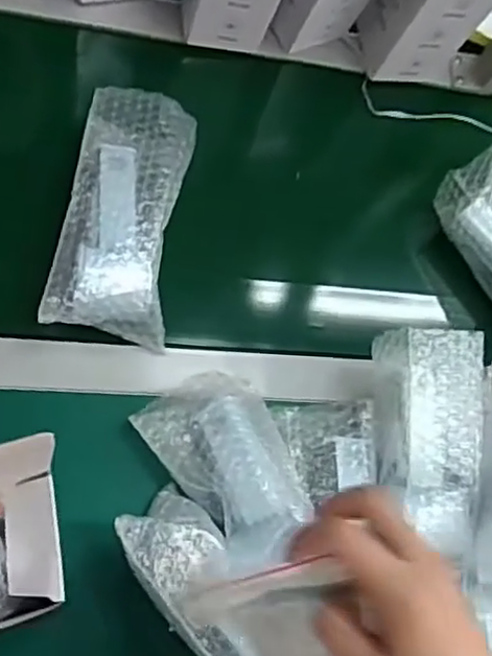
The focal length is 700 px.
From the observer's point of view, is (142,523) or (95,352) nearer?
(142,523)

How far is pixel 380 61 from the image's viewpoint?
72.0 cm

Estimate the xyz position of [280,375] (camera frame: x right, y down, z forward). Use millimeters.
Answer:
(30, 44, 621)

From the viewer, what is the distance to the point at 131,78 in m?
0.846

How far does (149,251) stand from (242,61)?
0.317 metres

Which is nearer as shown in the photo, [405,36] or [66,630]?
[66,630]

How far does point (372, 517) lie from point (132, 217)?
1.120ft

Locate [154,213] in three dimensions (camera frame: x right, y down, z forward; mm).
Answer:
(-73, -87, 556)

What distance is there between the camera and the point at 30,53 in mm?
801

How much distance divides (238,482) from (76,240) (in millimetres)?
220

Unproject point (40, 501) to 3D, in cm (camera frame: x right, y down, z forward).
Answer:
(-10.9, 9.2, 35.4)

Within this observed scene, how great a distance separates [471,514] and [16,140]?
0.685m

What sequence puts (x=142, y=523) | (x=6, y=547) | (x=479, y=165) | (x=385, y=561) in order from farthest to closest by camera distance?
(x=479, y=165) → (x=142, y=523) → (x=6, y=547) → (x=385, y=561)

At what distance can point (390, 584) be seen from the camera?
27.4 centimetres

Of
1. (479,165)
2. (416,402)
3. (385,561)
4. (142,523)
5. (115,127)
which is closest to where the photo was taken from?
(385,561)

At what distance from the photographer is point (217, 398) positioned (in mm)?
532

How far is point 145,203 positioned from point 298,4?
25.1 centimetres

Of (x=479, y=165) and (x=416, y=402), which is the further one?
(x=479, y=165)

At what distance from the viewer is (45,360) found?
21.78 inches

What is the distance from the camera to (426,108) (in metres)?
0.770

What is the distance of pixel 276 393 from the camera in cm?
61.9

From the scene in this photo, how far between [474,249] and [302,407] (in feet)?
0.771

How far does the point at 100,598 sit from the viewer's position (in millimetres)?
484
